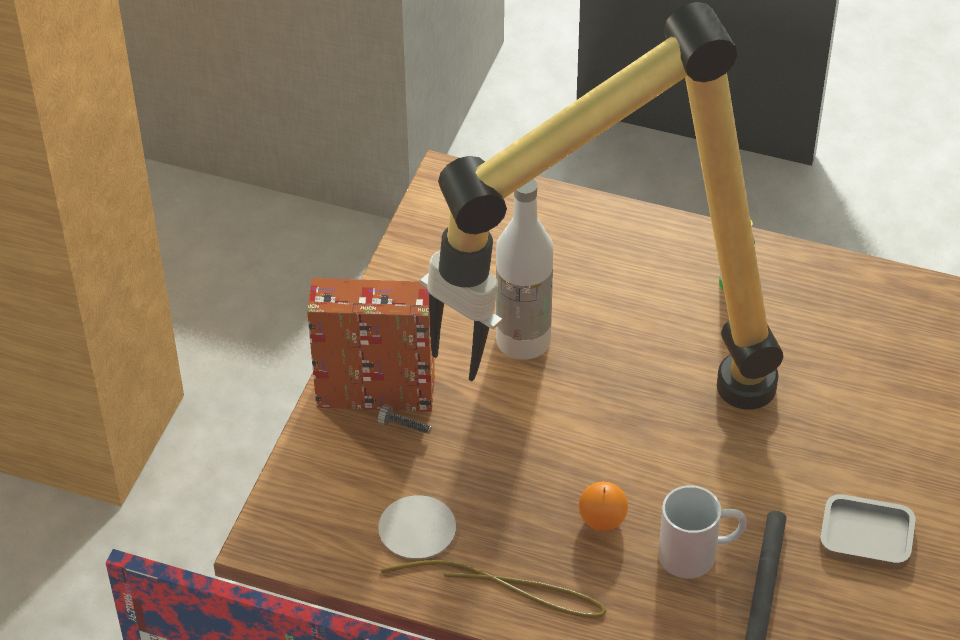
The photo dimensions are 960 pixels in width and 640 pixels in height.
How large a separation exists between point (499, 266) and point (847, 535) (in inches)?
22.55

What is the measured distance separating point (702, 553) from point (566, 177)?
1728 mm

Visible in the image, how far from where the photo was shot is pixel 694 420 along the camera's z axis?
2959mm

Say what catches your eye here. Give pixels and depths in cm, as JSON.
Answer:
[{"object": "coaster", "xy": [417, 527], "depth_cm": 283.9}, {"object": "bolt", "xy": [398, 419], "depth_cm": 293.9}]

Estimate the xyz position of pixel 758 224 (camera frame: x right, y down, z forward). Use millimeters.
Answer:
(542, -186, 4291)

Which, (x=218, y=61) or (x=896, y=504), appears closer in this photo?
(x=896, y=504)

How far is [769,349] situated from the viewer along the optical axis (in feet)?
9.482

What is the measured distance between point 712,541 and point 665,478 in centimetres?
16.8

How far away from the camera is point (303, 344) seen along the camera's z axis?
13.427 feet

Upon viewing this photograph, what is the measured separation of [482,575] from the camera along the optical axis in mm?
2786

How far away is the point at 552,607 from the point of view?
2.756 meters

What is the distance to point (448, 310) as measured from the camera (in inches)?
121.74

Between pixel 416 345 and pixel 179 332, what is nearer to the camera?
pixel 416 345

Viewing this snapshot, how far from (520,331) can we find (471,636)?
1.508 feet

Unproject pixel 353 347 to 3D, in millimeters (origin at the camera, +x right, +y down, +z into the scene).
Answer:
(-165, 36, 2879)

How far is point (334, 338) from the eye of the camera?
286.7cm

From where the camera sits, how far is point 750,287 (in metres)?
2.799

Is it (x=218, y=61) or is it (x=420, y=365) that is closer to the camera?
(x=420, y=365)
